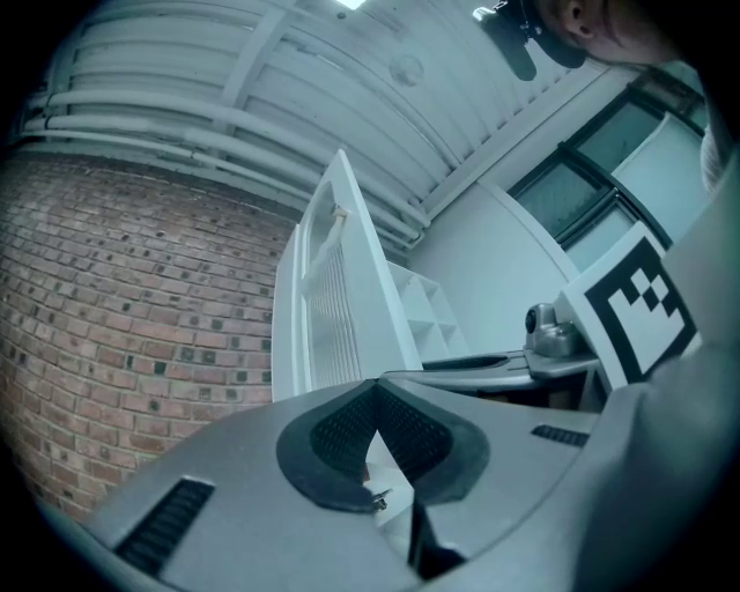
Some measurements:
Question: Tell me how far into the scene the spot at pixel (453, 405) sits, measured from the camera. Report lengths in m.
Answer: approx. 0.069 m

Question: I need to know which is nearer the camera, the spot at pixel (289, 208) or the spot at pixel (406, 338).
Answer: the spot at pixel (406, 338)

Question: The spot at pixel (438, 411) and the spot at pixel (407, 293): which is further from the camera?
Answer: the spot at pixel (407, 293)

Question: Guess how far the spot at pixel (325, 420) is from the lens. Report lengths in m.
Answer: approx. 0.064 m

Question: Quick one: depth of the spot at pixel (493, 332) (m)?
Answer: approx. 1.092 m

Question: Please determine how far apart the spot at pixel (289, 208) and the spot at pixel (407, 293) are. Report lengths in m.
Answer: approx. 0.984 m

